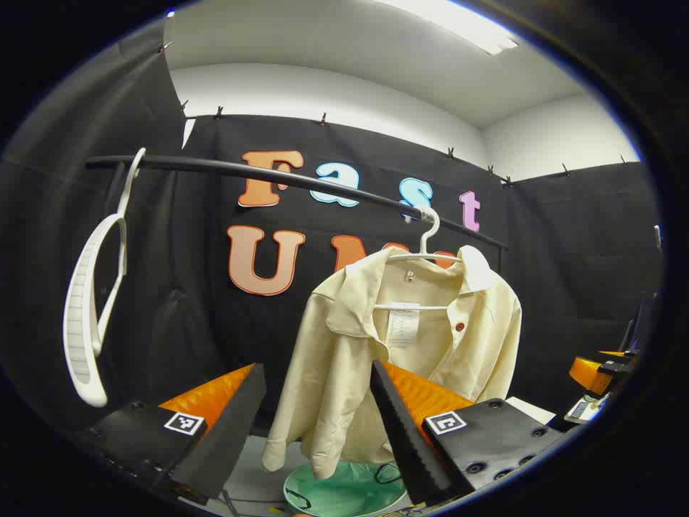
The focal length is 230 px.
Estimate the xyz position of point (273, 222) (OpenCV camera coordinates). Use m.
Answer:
(-0.303, -0.175, 0.936)

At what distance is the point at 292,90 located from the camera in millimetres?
1168

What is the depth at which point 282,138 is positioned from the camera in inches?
39.09

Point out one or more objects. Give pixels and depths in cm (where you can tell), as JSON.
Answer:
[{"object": "green hamper", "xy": [347, 491]}, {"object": "cream shirt", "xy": [404, 344], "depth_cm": 36.5}]

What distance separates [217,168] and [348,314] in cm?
29.5

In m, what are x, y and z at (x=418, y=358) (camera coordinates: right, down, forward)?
(0.137, 0.201, 0.362)

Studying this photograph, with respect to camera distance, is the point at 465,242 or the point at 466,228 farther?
the point at 465,242

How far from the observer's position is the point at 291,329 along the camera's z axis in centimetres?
94.8

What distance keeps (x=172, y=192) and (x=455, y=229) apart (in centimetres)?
110.8

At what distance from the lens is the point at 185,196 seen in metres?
0.840

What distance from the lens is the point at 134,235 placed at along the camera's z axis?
0.572 meters

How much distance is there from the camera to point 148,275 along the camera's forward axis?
0.653m

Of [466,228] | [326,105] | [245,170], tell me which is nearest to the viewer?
[245,170]

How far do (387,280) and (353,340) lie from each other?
0.125 meters

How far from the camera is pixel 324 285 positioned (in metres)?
0.395

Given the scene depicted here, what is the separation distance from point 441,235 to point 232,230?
1.019 m

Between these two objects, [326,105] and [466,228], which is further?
[326,105]

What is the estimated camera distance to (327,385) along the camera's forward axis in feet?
1.087
